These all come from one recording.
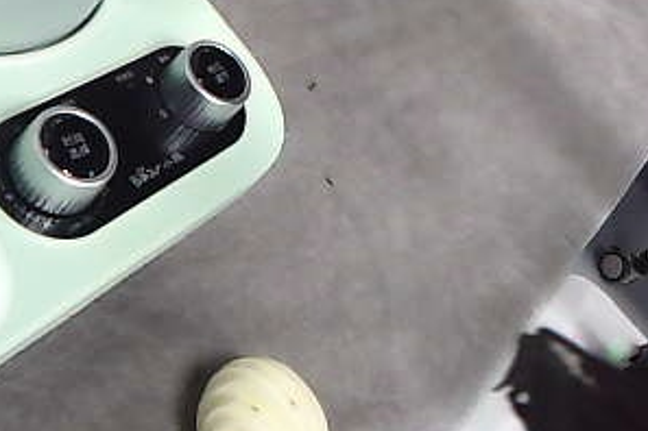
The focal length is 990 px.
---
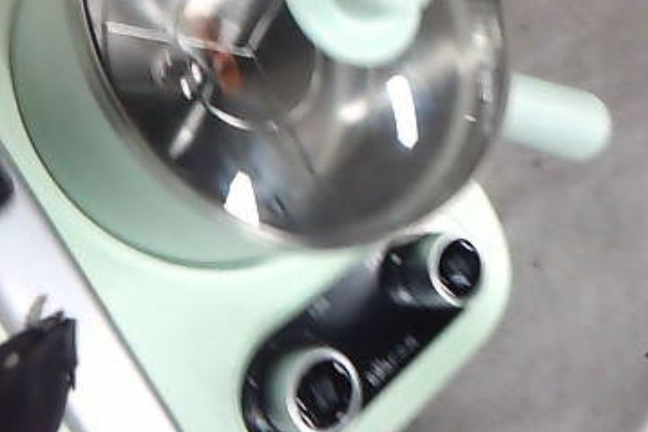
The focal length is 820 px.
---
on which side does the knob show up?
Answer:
Right
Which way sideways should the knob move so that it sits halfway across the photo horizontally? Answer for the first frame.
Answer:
Right
